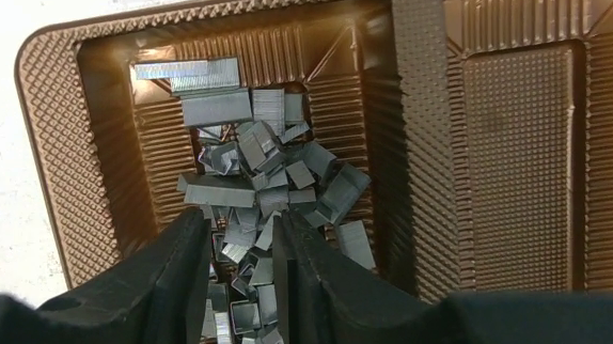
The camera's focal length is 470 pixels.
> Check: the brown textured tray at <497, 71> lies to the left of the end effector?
no
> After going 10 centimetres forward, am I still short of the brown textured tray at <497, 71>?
no
